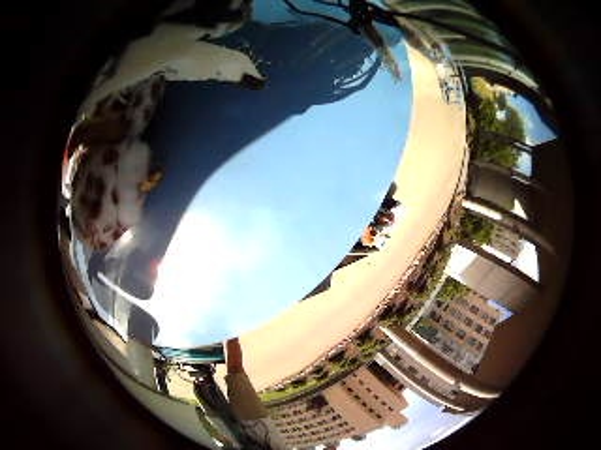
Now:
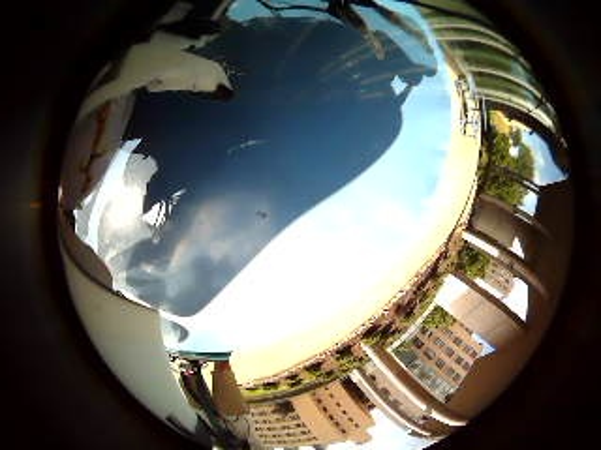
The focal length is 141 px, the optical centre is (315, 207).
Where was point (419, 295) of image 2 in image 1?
[429, 268]
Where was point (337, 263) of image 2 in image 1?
[276, 223]
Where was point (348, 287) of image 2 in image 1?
[313, 259]
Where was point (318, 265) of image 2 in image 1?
[248, 225]
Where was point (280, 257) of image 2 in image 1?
[195, 215]
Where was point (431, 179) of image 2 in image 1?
[394, 116]
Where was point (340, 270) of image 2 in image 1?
[288, 234]
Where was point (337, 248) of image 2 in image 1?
[266, 201]
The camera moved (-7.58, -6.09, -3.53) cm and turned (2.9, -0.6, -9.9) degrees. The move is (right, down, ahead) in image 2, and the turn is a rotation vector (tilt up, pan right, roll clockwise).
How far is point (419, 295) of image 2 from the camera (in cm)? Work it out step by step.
Match in image 1: (429, 268)
Lens distortion: too large to triangulate
Depth ~ 393.2 cm
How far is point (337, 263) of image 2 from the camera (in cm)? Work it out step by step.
Match in image 1: (276, 223)
Lens distortion: small
Without the rotation = (276, 223) rotated by (-2.9, 0.6, 9.9) degrees = (275, 223)
Shift in x = 275 - 337 = -62 px
Pixels from centre = 275 - 315 = -40 px
Depth = (focal length * move right - pixels from centre * move ahead) / shift = (141 * (-7.58) - (-40) * (-3.53)) / (-62) = (-1068.78 - 141.2) / (-62) = -1209.98 / (-62) = 19.5 cm
